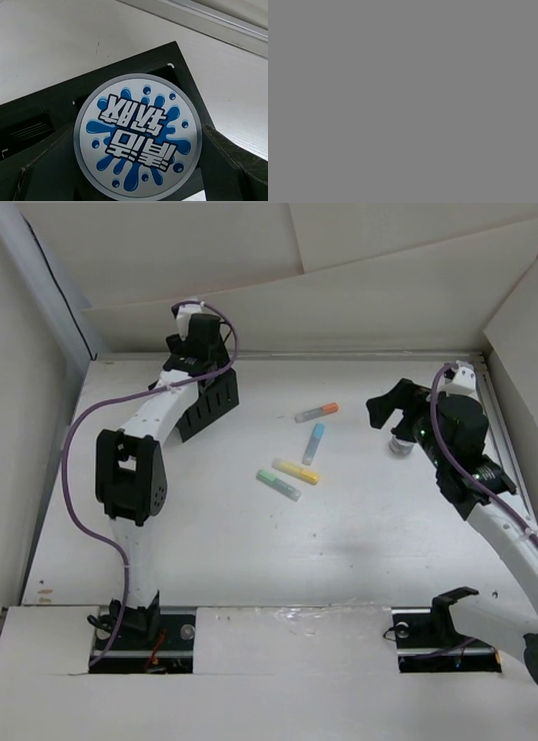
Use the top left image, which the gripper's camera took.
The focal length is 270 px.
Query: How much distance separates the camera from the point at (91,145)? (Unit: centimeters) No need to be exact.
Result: Around 13 cm.
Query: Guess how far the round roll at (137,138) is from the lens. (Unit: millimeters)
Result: Around 134 mm.
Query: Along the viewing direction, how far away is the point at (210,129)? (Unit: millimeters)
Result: Around 129 mm.
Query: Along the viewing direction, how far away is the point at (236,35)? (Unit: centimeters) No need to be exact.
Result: Around 36 cm.
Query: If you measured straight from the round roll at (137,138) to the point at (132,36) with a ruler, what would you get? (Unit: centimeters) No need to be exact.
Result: Around 23 cm.
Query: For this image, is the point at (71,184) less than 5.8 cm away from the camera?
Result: No.
